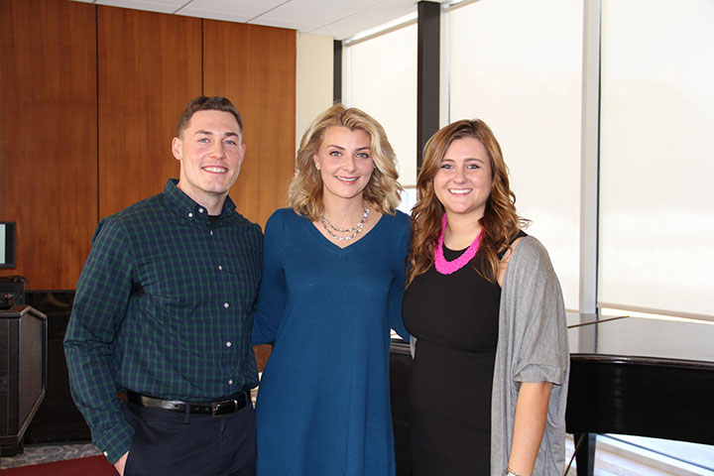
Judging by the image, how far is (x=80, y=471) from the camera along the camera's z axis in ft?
12.9

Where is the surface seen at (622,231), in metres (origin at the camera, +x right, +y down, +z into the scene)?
(1.80, -0.04, 4.45)

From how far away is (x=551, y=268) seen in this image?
1.72 meters

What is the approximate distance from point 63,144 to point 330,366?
4699mm

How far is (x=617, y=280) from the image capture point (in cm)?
451

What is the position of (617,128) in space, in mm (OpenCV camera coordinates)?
(1758, -740, 4438)

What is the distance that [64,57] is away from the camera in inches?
225

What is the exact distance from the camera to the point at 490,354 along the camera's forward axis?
1775 millimetres

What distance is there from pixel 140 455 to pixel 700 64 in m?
3.78

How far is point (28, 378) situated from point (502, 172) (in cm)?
191

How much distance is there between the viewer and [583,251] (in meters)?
4.63

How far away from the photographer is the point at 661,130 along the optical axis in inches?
163

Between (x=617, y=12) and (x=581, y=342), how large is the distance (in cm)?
269

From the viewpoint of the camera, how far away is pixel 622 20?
4.36 metres

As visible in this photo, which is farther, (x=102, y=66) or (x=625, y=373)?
(x=102, y=66)

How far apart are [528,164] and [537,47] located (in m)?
0.87

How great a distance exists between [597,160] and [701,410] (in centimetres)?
260

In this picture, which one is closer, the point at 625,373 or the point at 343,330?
the point at 343,330

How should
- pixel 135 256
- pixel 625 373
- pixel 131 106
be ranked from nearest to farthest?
pixel 135 256 → pixel 625 373 → pixel 131 106

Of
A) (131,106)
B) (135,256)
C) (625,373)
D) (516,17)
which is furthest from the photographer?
(131,106)

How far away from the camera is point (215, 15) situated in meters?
6.14

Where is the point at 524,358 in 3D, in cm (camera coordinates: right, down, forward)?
(42, 30, 166)

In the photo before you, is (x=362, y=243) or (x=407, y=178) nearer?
(x=362, y=243)
